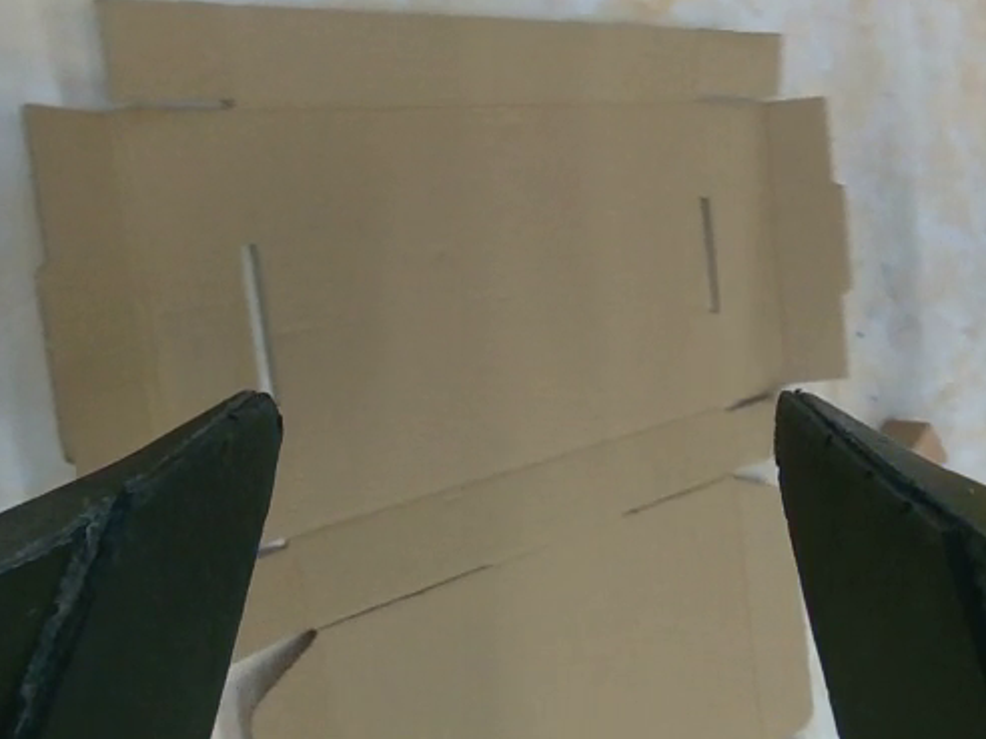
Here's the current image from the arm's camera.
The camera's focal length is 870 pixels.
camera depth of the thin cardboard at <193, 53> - 0.248 m
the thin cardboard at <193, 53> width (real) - 0.031 m
